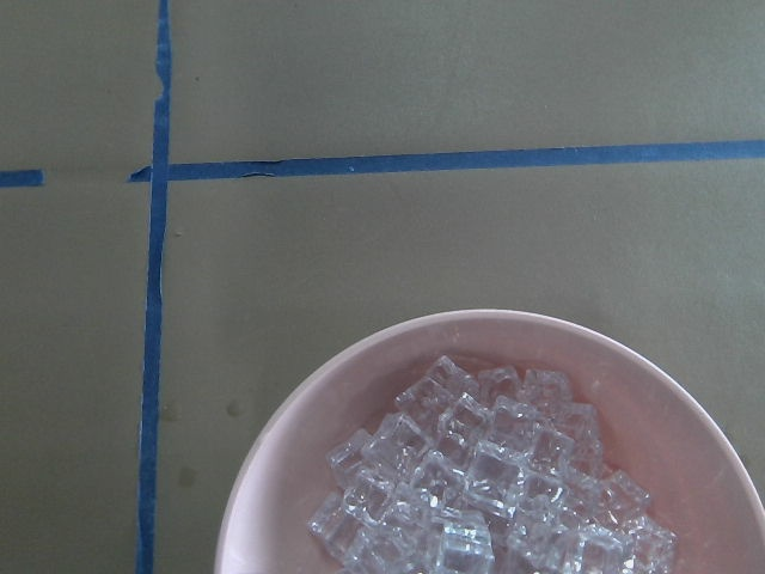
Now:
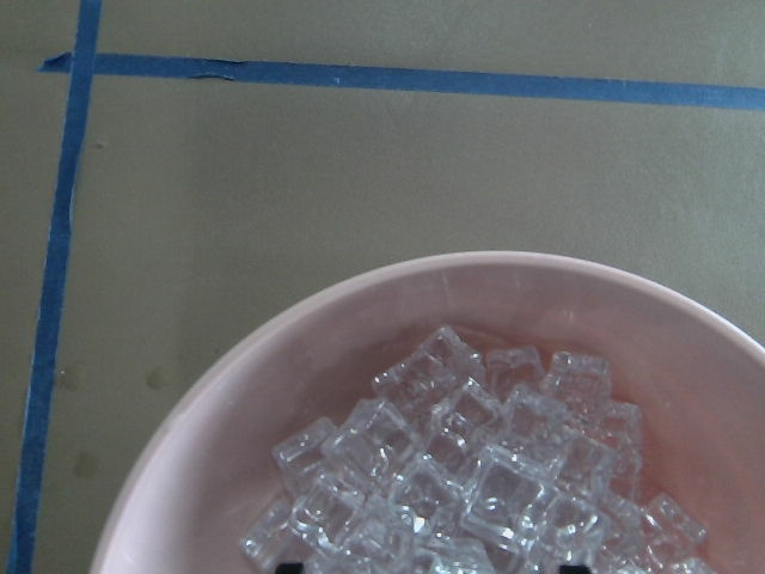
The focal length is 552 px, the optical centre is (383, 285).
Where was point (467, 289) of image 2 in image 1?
[451, 334]
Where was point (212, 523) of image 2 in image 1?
[287, 509]
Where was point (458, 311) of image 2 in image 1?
[449, 347]
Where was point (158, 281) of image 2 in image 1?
[229, 334]
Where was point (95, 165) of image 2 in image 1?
[175, 250]
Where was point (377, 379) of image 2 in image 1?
[398, 398]
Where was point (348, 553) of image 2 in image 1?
[384, 524]
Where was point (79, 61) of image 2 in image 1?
[156, 172]
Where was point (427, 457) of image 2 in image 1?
[436, 453]
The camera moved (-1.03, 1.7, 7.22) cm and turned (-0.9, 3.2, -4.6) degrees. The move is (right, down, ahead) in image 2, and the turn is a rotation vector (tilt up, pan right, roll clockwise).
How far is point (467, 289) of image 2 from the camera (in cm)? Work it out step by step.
In image 1: (451, 334)
Lens distortion: small
Without the rotation = (451, 334) rotated by (0.9, -3.2, 4.6) degrees = (416, 329)
Parallax in x = 416 - 467 = -51 px
Pixels from centre = 416 - 383 = 33 px
Depth = (focal length * move right - pixels from centre * move ahead) / parallax = (552 * (-1.03) - 33 * 7.22) / (-51) = (-568.56 - 238.26) / (-51) = -806.82 / (-51) = 15.8 cm
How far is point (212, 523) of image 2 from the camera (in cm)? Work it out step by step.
In image 1: (287, 509)
Lens distortion: small
Without the rotation = (287, 509) rotated by (0.9, -3.2, 4.6) degrees = (238, 492)
Parallax in y = 492 - 523 = -31 px
Pixels from centre = 492 - 285 = 207 px
Depth = (focal length * move down - pixels from centre * move ahead) / parallax = (552 * 1.7 - 207 * 7.22) / (-31) = (938.4 - 1494.54) / (-31) = -556.14 / (-31) = 17.9 cm
